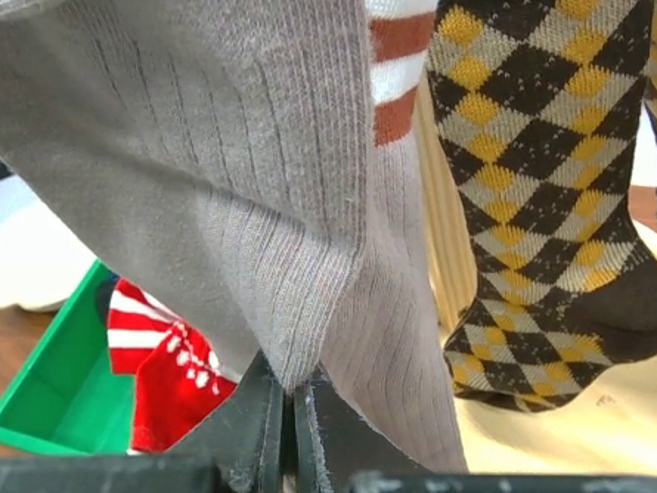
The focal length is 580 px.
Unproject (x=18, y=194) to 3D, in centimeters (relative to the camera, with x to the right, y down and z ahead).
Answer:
(-42.0, -7.1, 76.7)

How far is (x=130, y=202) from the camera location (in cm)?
11.6

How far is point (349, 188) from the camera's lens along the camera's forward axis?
0.097 m

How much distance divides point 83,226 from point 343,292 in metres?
0.058

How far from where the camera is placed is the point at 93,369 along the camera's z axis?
1.716 feet

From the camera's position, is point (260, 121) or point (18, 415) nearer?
point (260, 121)

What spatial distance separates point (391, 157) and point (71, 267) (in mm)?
551

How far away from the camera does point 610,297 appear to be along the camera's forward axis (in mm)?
282

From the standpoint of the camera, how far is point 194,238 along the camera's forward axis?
4.62 inches

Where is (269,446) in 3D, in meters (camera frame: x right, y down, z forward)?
(-0.009, 0.029, 0.082)

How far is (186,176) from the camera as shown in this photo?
4.18 inches

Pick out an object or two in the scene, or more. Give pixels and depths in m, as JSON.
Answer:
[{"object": "grey sock", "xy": [210, 148], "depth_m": 0.098}]

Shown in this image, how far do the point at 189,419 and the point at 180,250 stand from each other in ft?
1.128

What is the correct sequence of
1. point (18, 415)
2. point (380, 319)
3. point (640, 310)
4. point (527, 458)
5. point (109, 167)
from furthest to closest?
1. point (18, 415)
2. point (527, 458)
3. point (640, 310)
4. point (380, 319)
5. point (109, 167)

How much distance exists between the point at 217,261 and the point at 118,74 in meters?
0.040

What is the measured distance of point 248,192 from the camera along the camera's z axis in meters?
0.101

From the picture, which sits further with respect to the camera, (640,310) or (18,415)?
(18,415)

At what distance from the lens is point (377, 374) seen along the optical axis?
0.142 metres
